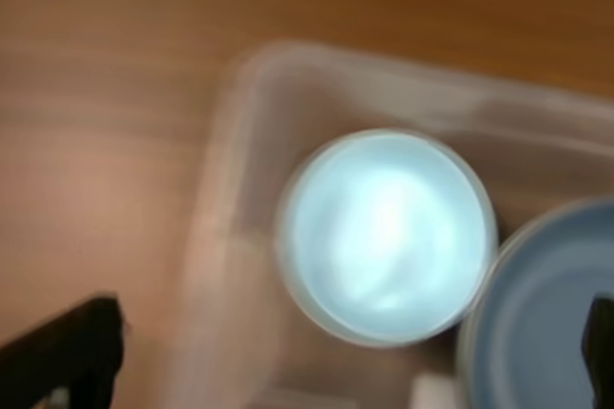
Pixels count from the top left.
Prompt: Looking at the picture, what's the actual width of the light blue bowl near (387, 241)? Answer in metres. Round it. Number only.
Response: 0.13

Prompt: Give me the depth of the light blue bowl near (387, 241). Answer in metres. Round it. Number only.
Response: 0.32

